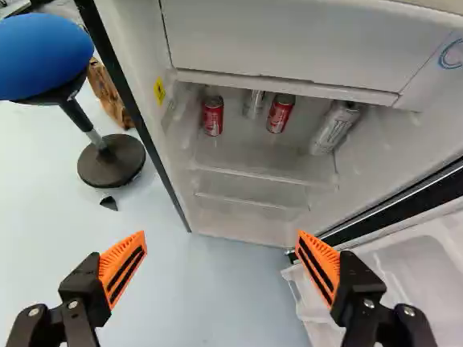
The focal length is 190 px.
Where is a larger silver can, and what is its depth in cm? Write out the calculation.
Location: (336, 128)
Edges: (323, 122), (344, 135)
Apparent span = sqrt((344 - 323)^2 + (135 - 122)^2) = 25 px
Actual span ≈ 6.0 cm
Depth = focal length * actual span / apparent span = 190 * 6.0 / 25 = 45.6 cm
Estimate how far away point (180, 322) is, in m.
0.67
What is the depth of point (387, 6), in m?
0.18
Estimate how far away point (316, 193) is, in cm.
58.8
